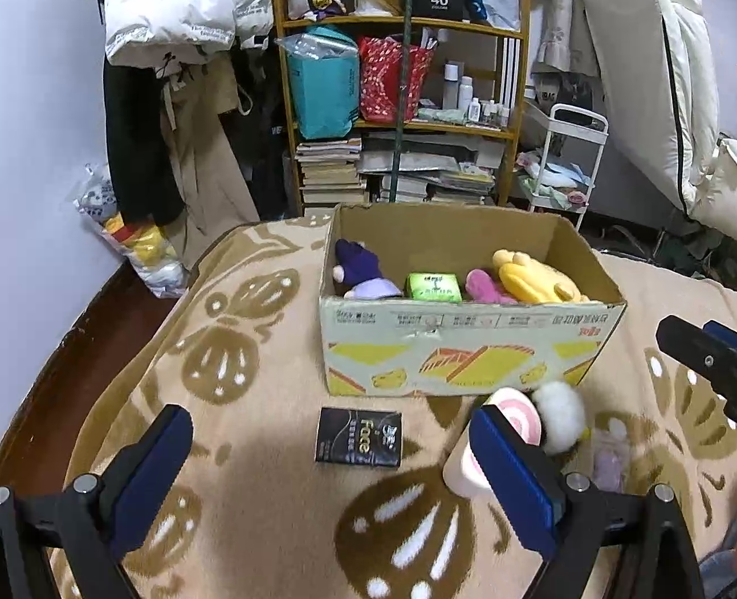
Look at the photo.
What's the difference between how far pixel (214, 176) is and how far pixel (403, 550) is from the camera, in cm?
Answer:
70.4
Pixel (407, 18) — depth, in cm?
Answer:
68.5
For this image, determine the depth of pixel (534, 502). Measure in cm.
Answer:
6.7
